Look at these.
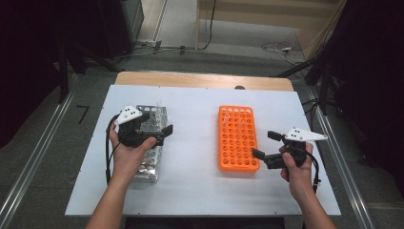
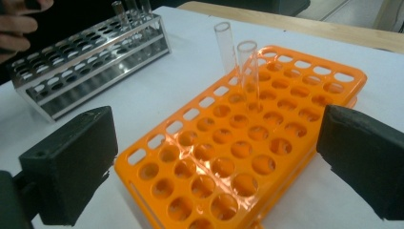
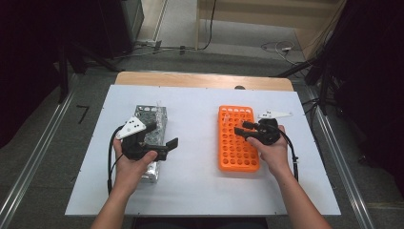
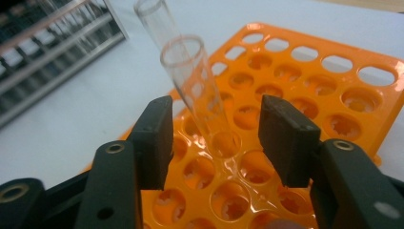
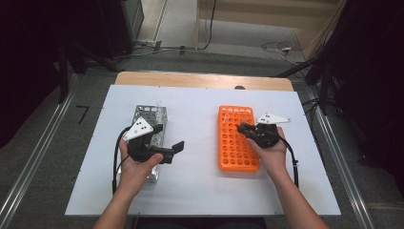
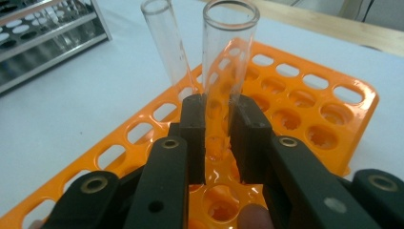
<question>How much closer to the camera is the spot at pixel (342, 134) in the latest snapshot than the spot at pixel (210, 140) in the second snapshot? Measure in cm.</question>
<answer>6.4 cm</answer>
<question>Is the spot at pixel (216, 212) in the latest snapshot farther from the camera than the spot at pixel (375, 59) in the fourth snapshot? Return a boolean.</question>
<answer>false</answer>
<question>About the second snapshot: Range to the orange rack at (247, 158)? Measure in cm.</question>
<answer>about 16.8 cm</answer>
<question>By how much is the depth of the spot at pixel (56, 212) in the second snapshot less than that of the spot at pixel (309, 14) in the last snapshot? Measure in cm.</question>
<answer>28.8 cm</answer>
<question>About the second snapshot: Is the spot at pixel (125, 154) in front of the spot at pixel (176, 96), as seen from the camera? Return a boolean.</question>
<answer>true</answer>
